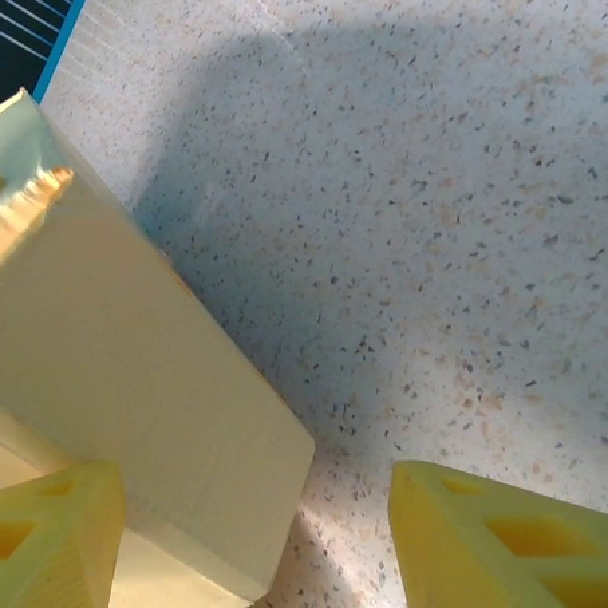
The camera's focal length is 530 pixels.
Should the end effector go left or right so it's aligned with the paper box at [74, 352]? Left.
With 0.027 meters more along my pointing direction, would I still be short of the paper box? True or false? False.
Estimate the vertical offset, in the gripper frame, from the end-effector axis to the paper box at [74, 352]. 0.021 meters up.
